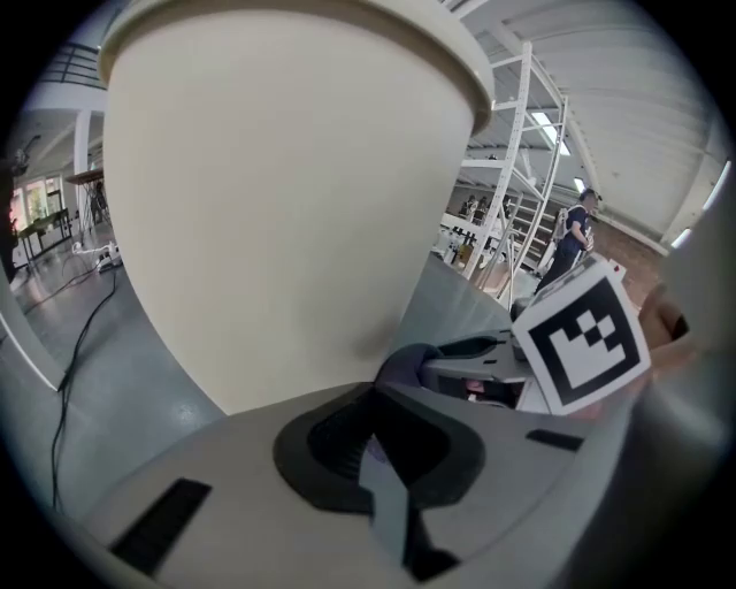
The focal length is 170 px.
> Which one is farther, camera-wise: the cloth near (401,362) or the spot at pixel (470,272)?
spot at pixel (470,272)
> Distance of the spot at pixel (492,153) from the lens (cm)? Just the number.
126.8
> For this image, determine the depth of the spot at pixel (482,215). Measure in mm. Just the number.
1343
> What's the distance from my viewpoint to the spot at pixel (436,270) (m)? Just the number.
0.982
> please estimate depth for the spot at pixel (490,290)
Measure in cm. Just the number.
130.5
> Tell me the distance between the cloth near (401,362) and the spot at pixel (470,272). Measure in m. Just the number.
1.051
